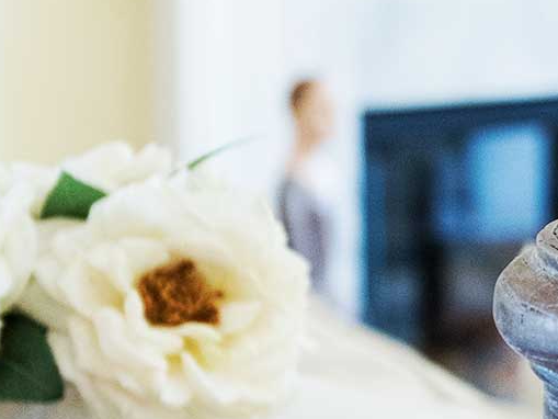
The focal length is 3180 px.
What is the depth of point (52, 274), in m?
1.183
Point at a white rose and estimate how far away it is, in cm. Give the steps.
Location: (175, 310)
Endpoints: (63, 223), (284, 395)
Size in pixels = √((284 - 63)² + (395 - 223)²) = 280 px
Physical size ≈ 10.5 cm
Depth = focal length × physical size / size in pixels = 3180 × 10.5 / 280 = 119.2 cm
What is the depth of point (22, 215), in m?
1.187
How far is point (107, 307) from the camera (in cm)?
117.8
